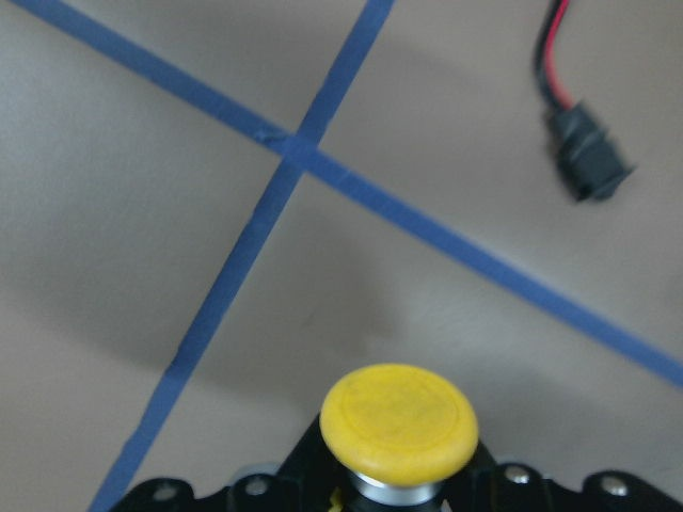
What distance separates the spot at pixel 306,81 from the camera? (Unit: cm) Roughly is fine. About 19 centimeters
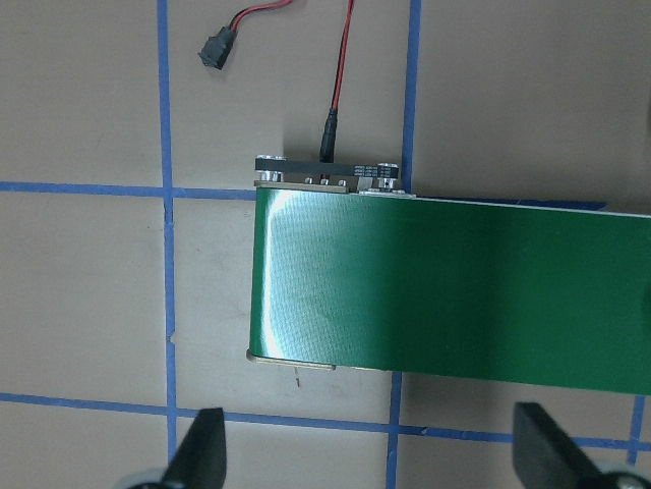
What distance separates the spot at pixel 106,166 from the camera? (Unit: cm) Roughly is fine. About 47 centimeters
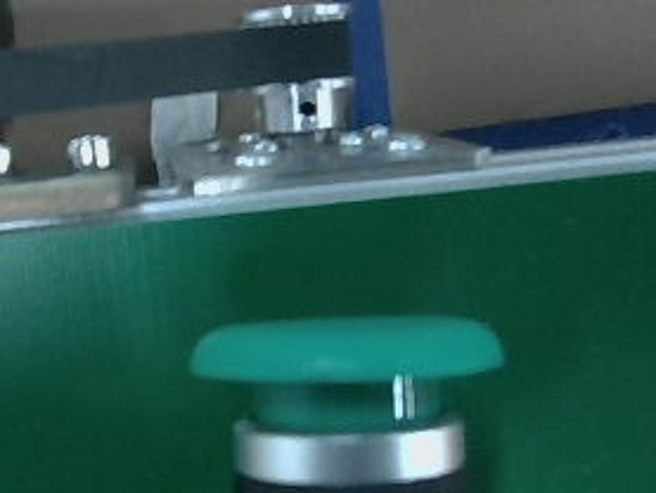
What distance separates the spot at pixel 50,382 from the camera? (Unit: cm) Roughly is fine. About 16 centimeters
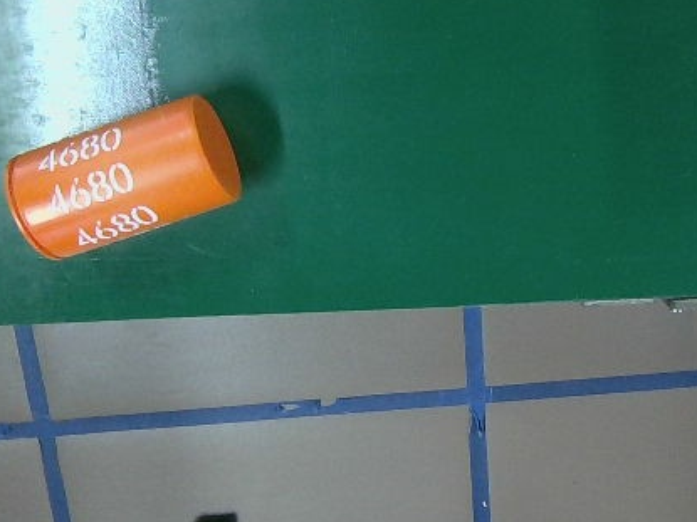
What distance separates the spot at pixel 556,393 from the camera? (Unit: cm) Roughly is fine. About 43 centimeters
